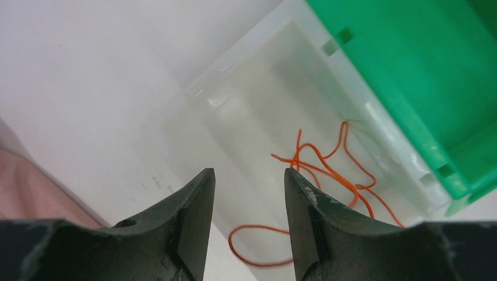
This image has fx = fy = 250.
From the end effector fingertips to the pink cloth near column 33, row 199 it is 23.6 centimeters.
